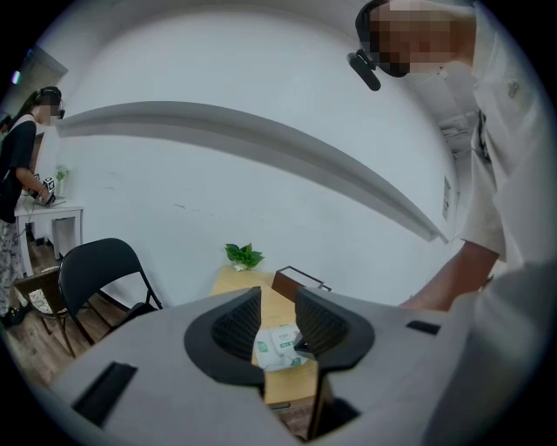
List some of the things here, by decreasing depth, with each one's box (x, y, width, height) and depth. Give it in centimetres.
- small green plant: [225, 243, 39, 28]; 65.7 cm
- brown box: [272, 266, 59, 36]; 56.0 cm

